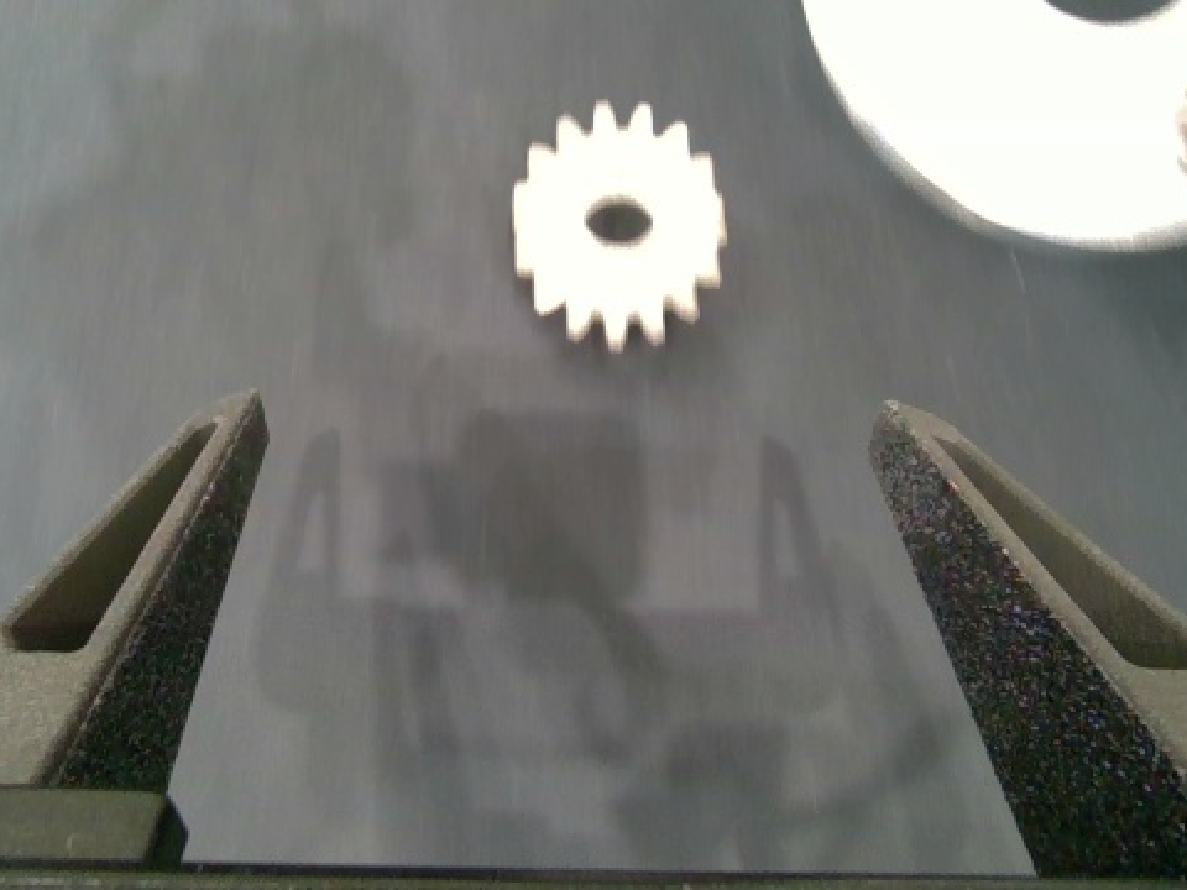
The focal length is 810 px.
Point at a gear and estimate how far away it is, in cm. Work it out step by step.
Location: (619, 231)
Edge pixels: (620, 129), (620, 347)
Apparent size = 347 - 129 = 218 px
Real size ~ 4.3 cm
Distance from the camera = focal length * real size / apparent size = 810 * 4.3 / 218 = 16.0 cm
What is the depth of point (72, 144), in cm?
18.1
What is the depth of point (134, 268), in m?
0.18
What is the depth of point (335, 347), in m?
0.18
